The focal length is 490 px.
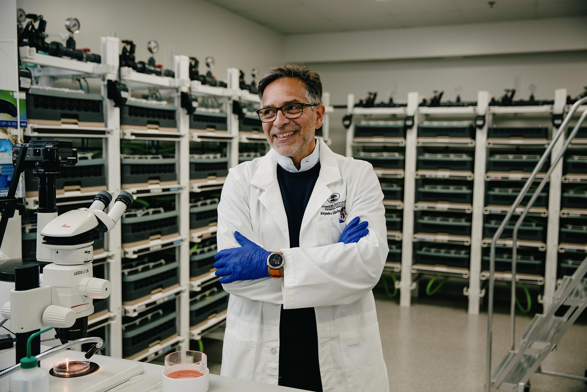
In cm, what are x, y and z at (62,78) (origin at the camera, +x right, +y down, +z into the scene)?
(-171, -86, 363)

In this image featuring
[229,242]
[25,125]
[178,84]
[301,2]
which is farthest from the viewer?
[301,2]

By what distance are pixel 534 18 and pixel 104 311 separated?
558 centimetres

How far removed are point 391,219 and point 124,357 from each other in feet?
11.2

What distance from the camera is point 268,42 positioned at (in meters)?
6.61

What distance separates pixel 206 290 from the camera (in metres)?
4.35

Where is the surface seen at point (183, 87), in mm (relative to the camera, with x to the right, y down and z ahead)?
(-820, -804, 3670)

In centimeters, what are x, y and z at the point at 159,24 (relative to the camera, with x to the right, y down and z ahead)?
(-128, -163, 471)

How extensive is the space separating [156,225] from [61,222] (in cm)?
237

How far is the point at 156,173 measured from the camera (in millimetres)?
3547

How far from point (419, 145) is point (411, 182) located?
1.43 feet

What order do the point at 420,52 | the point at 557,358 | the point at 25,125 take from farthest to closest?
the point at 420,52 > the point at 557,358 > the point at 25,125

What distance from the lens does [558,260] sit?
5.35 metres

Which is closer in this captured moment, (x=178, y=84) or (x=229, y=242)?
(x=229, y=242)

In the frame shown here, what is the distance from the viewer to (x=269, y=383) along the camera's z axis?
5.54ft

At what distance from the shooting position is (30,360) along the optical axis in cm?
116

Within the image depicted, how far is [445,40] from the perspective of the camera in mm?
6180

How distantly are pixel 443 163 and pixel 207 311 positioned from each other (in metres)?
3.08

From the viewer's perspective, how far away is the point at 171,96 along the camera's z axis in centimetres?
388

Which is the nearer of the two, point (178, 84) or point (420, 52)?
point (178, 84)

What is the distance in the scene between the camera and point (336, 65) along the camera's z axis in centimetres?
696

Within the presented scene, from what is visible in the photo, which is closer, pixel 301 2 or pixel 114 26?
pixel 114 26

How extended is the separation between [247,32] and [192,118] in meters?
2.68
